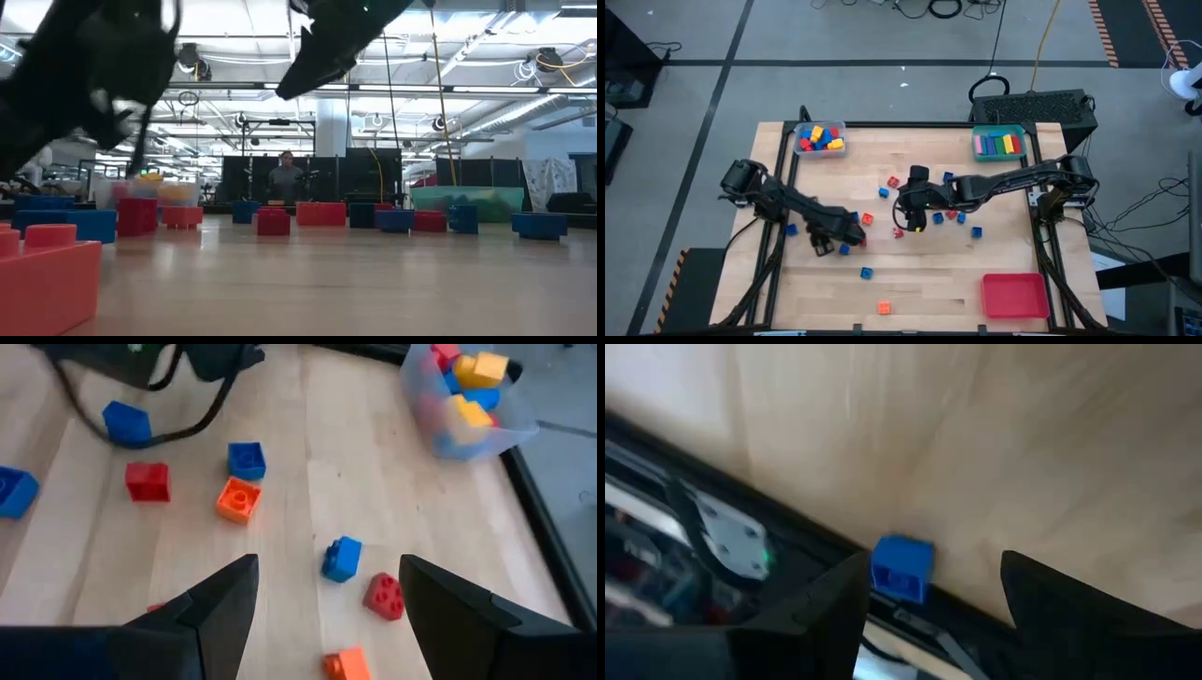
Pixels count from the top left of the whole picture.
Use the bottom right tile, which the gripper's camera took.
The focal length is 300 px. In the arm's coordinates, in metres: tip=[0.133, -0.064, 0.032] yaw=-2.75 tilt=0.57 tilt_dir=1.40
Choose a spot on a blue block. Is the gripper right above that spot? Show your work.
Blue block: pixel (902, 566)
Spot straight below the gripper: (961, 485)
Gap right in the picture ≈ -0.023 m
Gap up in the picture ≈ -0.050 m
Picture right, in the arm's axes = (cos(yaw), sin(yaw)) = (cos(-2.75), sin(-2.75)) = (-0.924, -0.382)
Picture up, in the arm's axes = (-sin(yaw), cos(yaw)) = (0.382, -0.924)
Move = gap right × picture right + gap up × picture up = -0.023 × (-0.924, -0.382) + (-0.050) × (0.382, -0.924) = (0.002, 0.055) m
Target = tip + move = (0.133, -0.064) + (0.002, 0.055) = (0.135, -0.009) m
Distance to move = √(0.002² + 0.055²) = 0.055 m
Lined up (within 0.02 m)? 0.055 ≥ 0.02, so no
